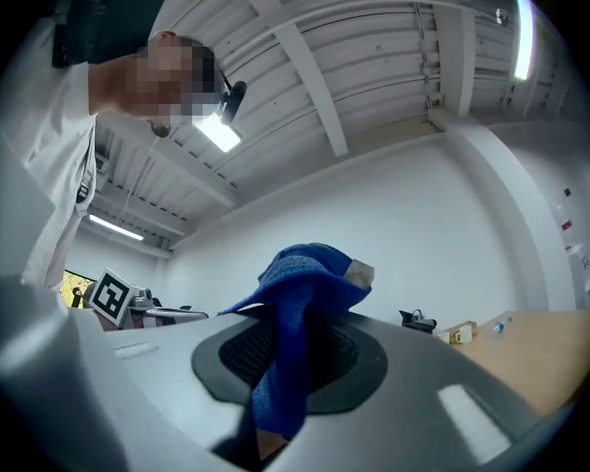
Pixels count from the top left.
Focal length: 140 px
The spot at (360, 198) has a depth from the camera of 1.2 meters.
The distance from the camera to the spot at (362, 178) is 1.2 meters.
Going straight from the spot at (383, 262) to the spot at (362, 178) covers 0.8 meters.
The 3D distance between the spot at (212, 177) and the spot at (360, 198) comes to 1.7 meters.
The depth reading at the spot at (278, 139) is 1.3 meters.
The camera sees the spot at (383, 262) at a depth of 0.9 meters.
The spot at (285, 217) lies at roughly 1.5 meters from the camera.
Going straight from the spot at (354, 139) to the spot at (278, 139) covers 0.8 meters.
